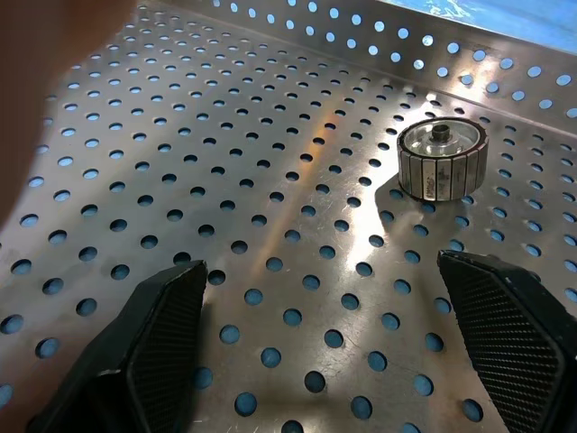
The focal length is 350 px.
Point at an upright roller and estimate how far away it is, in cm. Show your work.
Location: (443, 158)
Opposite edges: (398, 159), (486, 159)
Apparent span = 486 - 398 = 88 px
True span ~ 3.5 cm
Distance = focal length * true span / apparent span = 350 * 3.5 / 88 = 13.9 cm
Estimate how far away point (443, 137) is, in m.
0.147
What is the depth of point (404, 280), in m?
0.131
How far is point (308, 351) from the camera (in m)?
0.112
